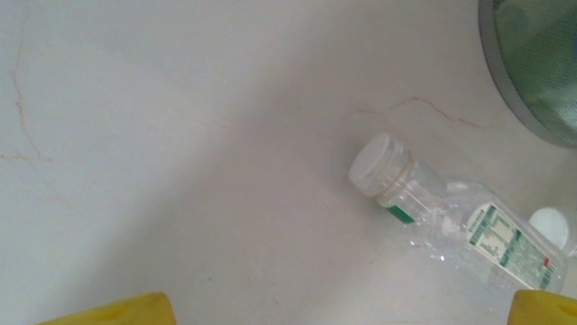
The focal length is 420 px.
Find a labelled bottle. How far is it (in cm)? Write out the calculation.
Position in the image: (473, 232)
Opposite edges: (435, 253), (485, 188)
Apparent size = √((485 - 435)² + (253 - 188)²) = 82 px
Actual size ≈ 5.4 cm
Distance from the camera = focal length · actual size / apparent size = 420 · 5.4 / 82 = 27.7 cm
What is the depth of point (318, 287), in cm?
27.4
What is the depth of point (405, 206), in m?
0.263
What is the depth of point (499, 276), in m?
0.266
